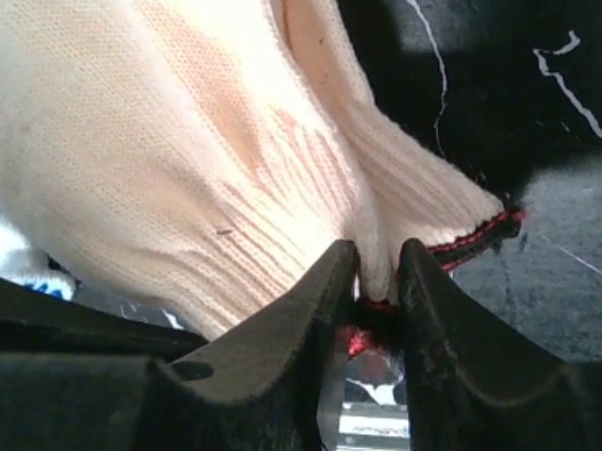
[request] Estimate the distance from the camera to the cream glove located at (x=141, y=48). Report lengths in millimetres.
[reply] 165 millimeters
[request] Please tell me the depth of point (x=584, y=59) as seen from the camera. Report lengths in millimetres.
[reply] 135 millimeters
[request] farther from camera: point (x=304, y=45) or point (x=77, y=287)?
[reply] Point (x=77, y=287)
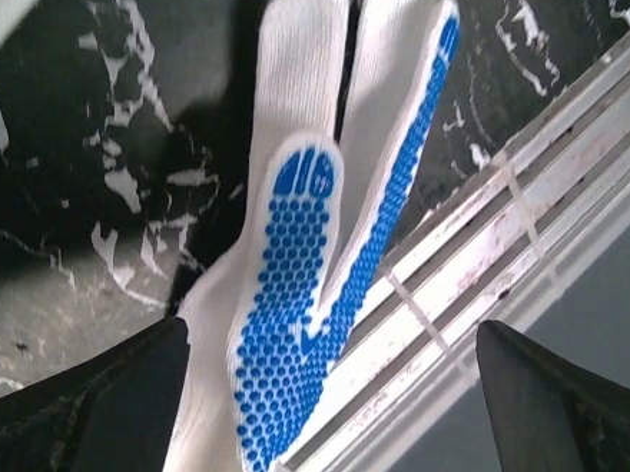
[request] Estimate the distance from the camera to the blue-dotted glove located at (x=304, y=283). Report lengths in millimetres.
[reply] 174 millimeters
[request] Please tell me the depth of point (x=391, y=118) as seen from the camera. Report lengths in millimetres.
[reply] 187 millimeters
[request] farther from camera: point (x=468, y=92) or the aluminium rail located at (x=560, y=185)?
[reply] The aluminium rail located at (x=560, y=185)
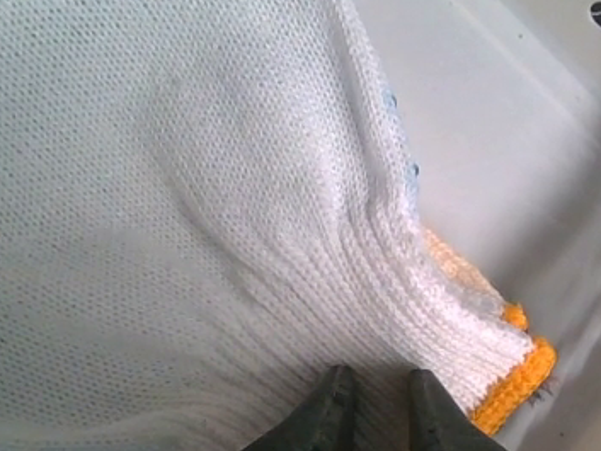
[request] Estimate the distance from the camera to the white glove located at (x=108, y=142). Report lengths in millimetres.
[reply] 140 millimeters
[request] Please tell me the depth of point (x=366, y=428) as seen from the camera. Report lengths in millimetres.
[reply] 136 millimeters
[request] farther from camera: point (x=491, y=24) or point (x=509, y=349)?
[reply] Point (x=491, y=24)
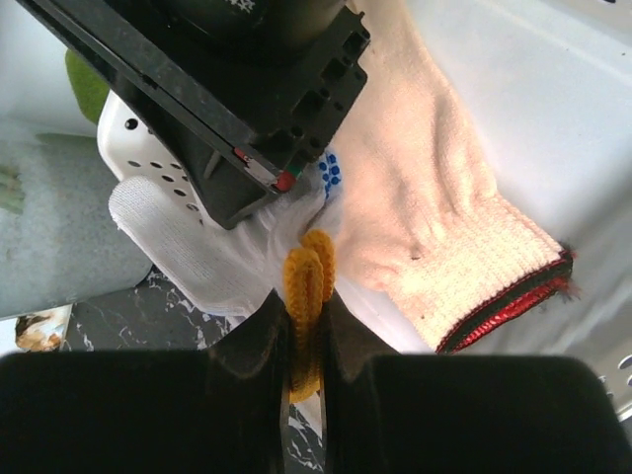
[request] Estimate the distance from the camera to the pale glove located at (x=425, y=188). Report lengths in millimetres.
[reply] 187 millimeters
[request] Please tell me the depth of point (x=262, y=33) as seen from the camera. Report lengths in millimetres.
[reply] 93 millimeters
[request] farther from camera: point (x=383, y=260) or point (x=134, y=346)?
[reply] Point (x=134, y=346)
